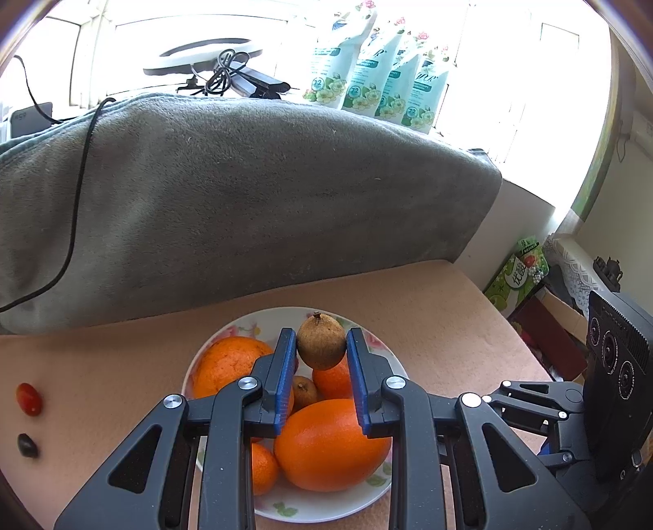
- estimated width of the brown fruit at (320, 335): 2.5 cm.
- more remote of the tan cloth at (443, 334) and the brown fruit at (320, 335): The tan cloth.
